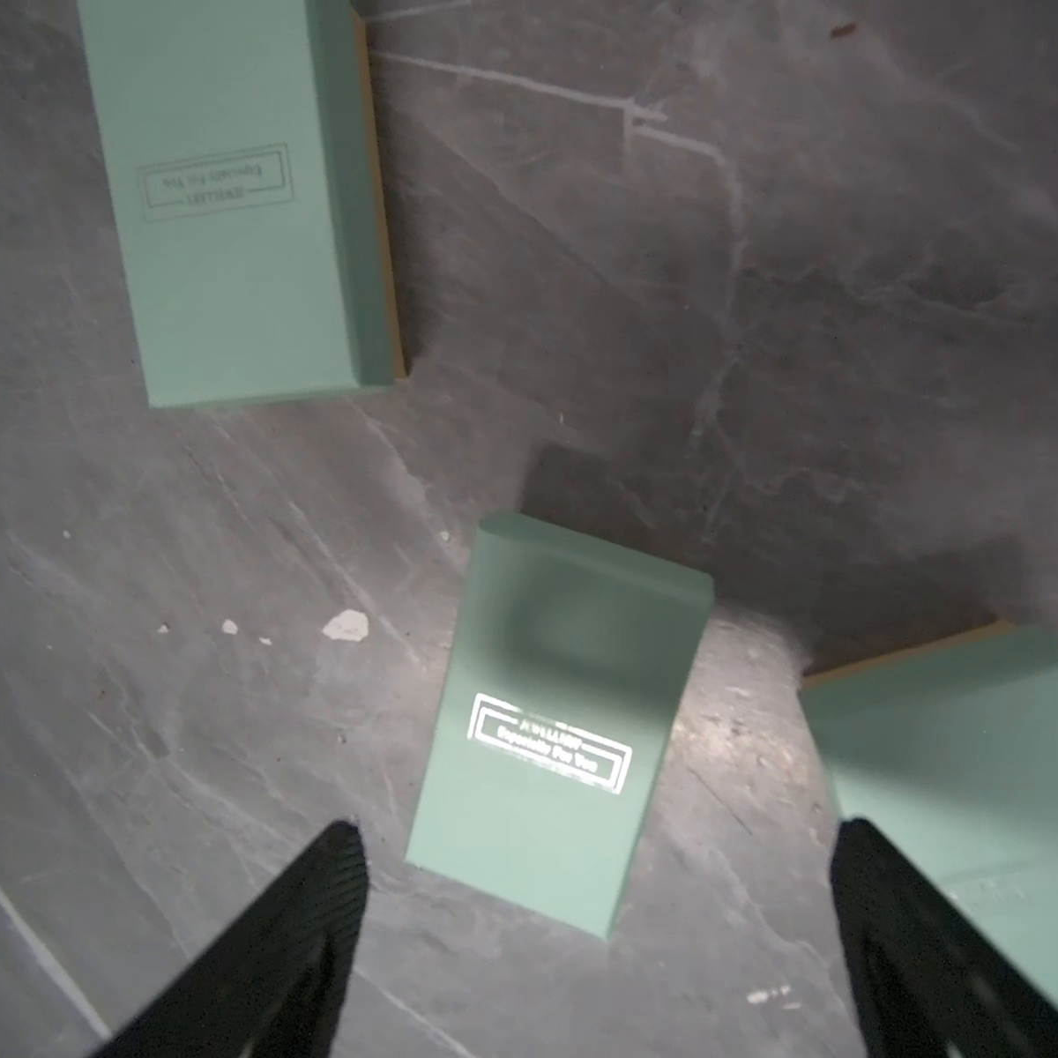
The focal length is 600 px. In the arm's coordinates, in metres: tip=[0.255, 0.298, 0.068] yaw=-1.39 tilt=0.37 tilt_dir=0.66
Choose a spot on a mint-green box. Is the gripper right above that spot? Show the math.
Mint-green box: pixel (582, 619)
Where the gripper would land: (609, 750)
Error right in the picture: about -0.005 m
Error up in the picture: about 0.026 m
Picture right, in the arm's axes = (cos(yaw), sin(yaw)) = (cos(-1.39), sin(-1.39)) = (0.180, -0.984)
Picture up, in the arm's axes = (-sin(yaw), cos(yaw)) = (0.984, 0.180)
Move = error right * picture right + error up * picture up = -0.005 * (0.180, -0.984) + 0.026 * (0.984, 0.180) = (0.025, 0.010) m
New position = tip + move = (0.255, 0.298) + (0.025, 0.010) = (0.280, 0.308) m
Distance to move = sqrt(0.025^2 + 0.010^2) = 0.027 m
Lined up (within 0.02 m)? 0.027 >= 0.02, so no
